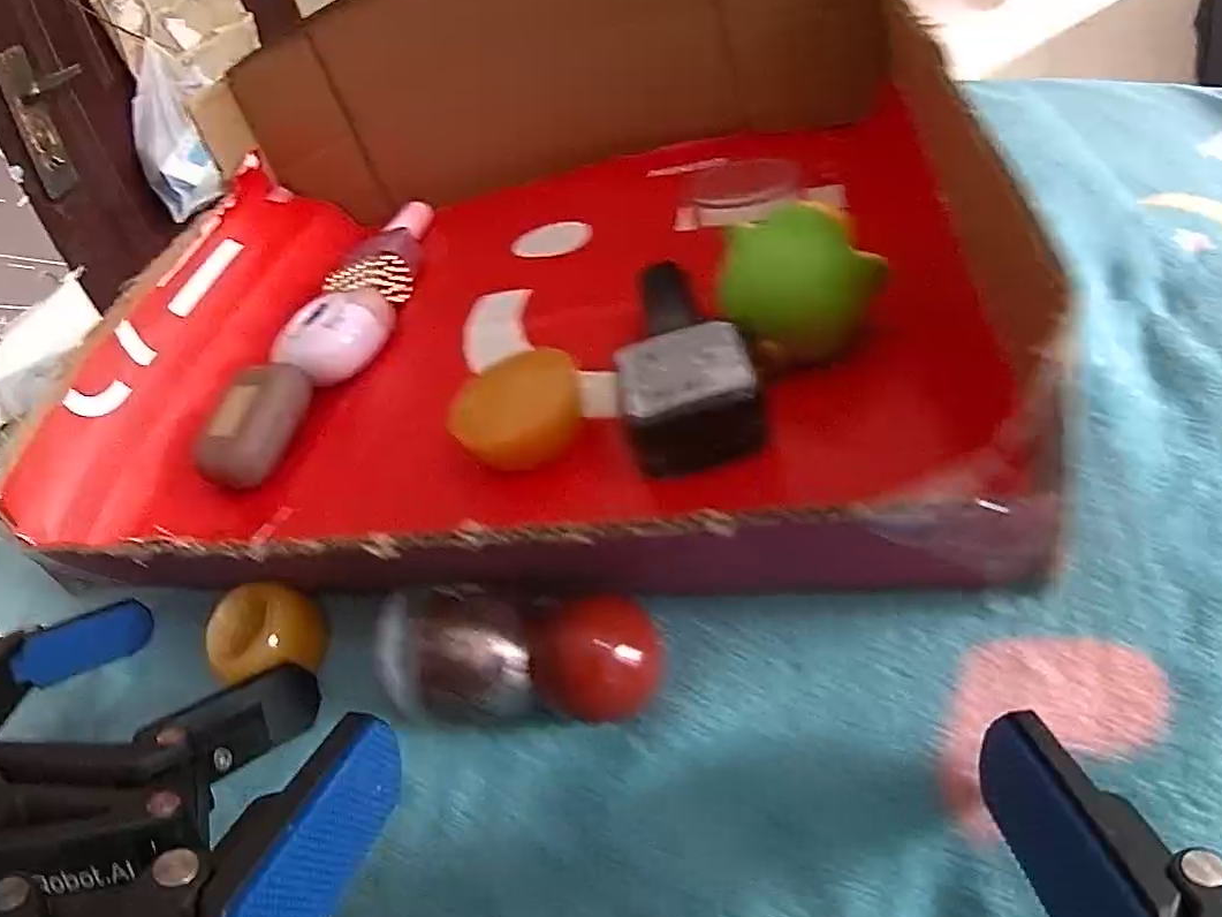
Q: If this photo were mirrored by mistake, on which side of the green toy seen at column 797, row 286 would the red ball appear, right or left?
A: Right
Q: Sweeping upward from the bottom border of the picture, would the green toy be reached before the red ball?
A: No
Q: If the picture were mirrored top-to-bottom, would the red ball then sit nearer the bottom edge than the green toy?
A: No
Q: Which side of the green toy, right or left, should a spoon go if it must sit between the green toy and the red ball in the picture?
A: Left
